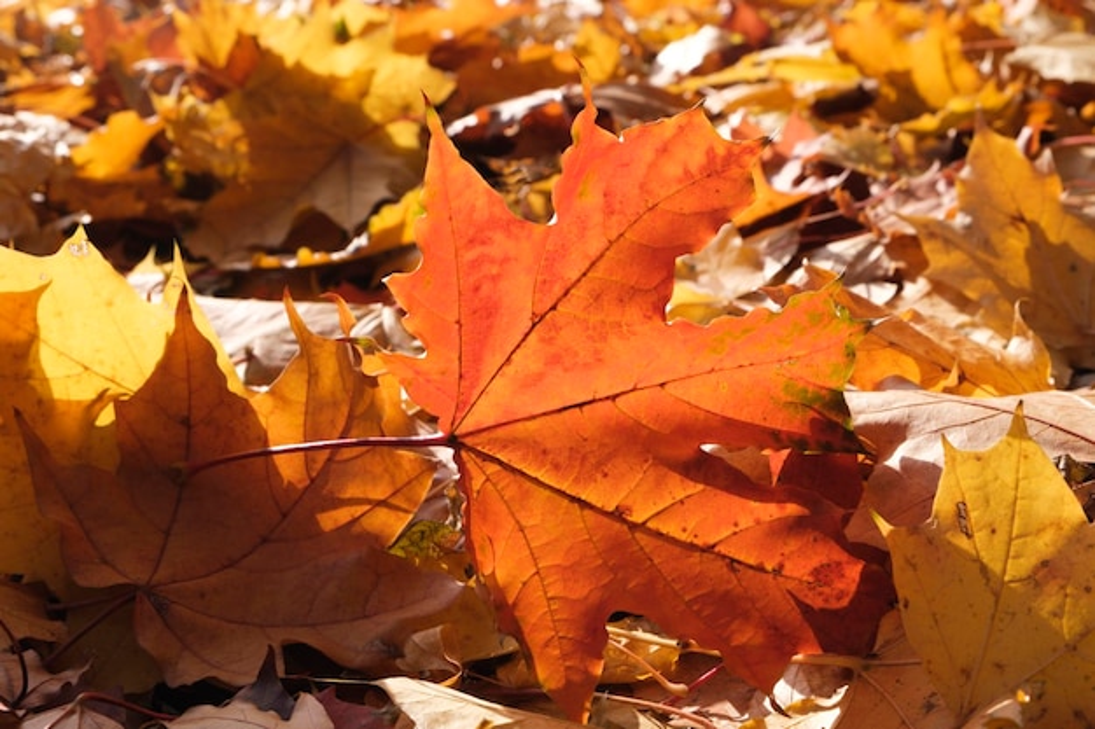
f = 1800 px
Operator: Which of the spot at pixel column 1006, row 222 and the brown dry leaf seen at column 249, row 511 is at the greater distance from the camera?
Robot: spot at pixel column 1006, row 222
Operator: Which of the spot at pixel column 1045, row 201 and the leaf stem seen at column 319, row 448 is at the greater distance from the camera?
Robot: spot at pixel column 1045, row 201
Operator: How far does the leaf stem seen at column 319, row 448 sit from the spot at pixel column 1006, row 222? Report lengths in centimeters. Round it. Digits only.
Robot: 23
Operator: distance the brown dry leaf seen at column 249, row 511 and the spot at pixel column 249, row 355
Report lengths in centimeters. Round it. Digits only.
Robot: 11
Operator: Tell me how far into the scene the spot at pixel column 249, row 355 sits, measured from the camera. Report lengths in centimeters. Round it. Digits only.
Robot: 51
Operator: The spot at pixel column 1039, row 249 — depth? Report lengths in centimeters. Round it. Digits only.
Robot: 52
